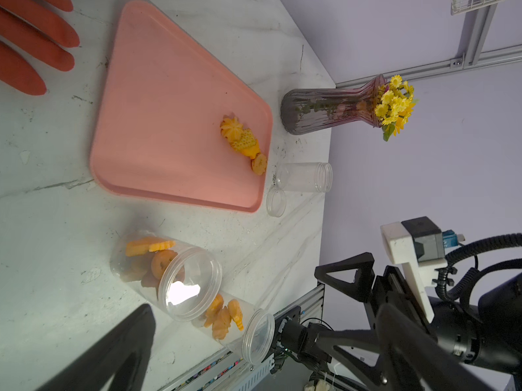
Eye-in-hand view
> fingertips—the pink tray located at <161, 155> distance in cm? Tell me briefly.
roughly 27.0 centimeters
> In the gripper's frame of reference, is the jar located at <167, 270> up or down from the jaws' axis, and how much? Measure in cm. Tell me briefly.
Shift 6.3 centimeters down.
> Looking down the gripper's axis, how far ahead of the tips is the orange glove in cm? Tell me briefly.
About 15.6 centimeters, forward only.
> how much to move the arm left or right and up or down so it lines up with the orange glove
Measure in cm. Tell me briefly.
You'd go 20.4 centimeters left and 11.3 centimeters up.
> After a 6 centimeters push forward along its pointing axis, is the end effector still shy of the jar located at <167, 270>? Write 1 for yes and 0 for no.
1
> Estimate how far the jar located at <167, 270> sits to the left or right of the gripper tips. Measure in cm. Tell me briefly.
Just about 9.2 centimeters left.
